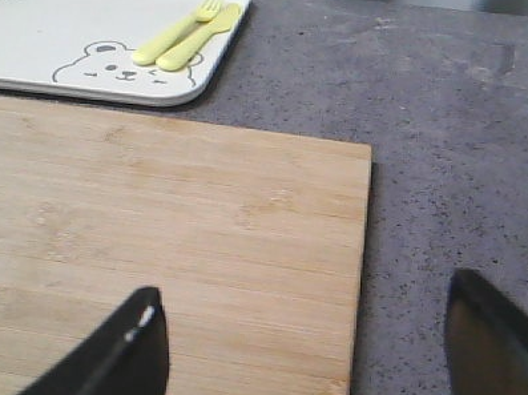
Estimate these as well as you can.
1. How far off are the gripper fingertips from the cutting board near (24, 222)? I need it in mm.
284
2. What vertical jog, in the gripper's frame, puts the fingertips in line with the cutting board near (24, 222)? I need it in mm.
92 down
